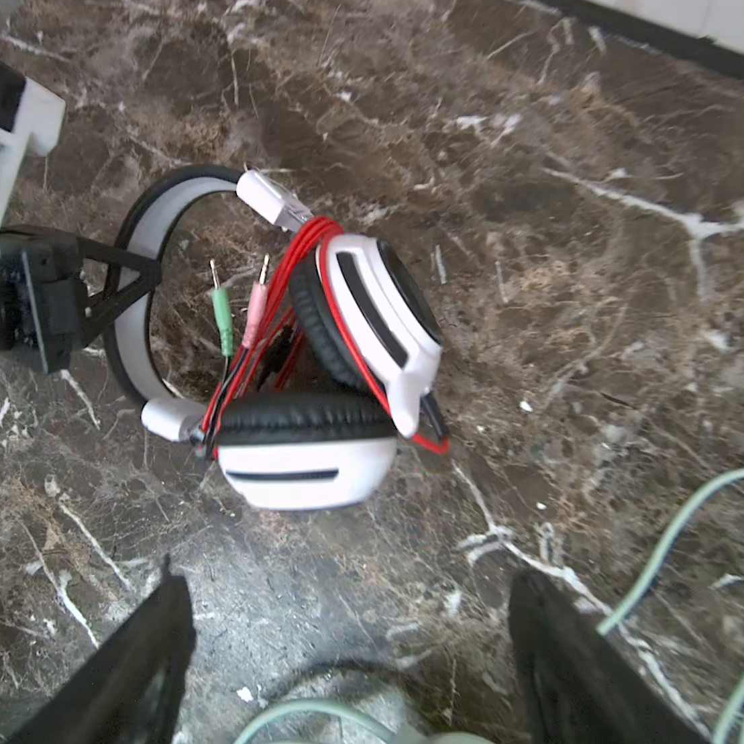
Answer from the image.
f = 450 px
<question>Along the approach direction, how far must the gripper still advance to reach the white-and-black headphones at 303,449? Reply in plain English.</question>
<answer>Looking down the gripper's axis, the fingertips are behind the white-and-black headphones at 303,449 by 10.1 centimetres.</answer>
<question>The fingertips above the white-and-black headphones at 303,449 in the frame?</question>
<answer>No.</answer>
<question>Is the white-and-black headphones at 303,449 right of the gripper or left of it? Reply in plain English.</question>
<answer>The side of the gripper that the white-and-black headphones at 303,449 is on is the left.</answer>
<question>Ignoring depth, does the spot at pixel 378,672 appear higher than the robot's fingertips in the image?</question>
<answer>No.</answer>
